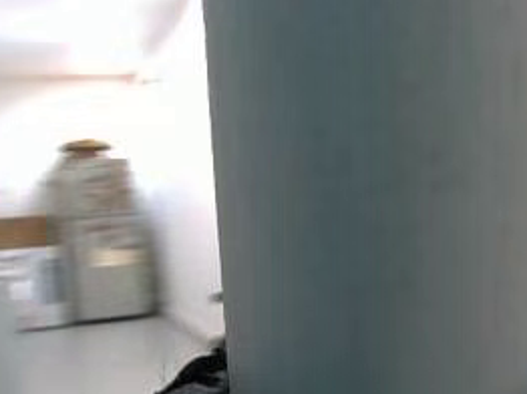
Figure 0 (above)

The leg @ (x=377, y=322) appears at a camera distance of 7.1 cm.
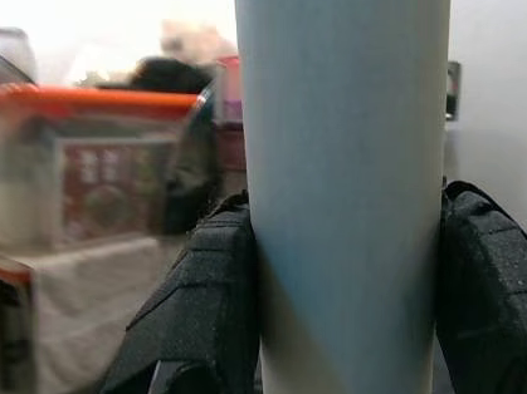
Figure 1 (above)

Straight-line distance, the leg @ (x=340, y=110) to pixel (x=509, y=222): 3.3 cm.
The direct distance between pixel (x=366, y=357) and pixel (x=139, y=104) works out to 94.4 cm.
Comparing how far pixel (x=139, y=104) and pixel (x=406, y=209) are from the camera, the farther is pixel (x=139, y=104).
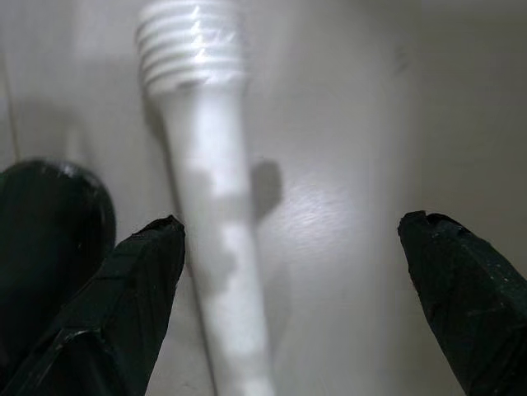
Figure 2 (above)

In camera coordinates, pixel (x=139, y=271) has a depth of 7.2 cm.
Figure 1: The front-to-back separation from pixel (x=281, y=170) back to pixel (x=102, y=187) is 87.5 cm.
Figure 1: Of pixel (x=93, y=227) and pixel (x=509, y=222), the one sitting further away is pixel (x=93, y=227).
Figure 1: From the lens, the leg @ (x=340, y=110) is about 7.1 cm away.
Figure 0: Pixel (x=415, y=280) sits 7.0 cm from the camera.
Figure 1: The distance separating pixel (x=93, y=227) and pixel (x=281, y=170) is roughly 93.0 cm.
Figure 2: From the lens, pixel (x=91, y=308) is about 6.2 cm away.
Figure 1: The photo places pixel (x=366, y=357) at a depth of 8.1 cm.
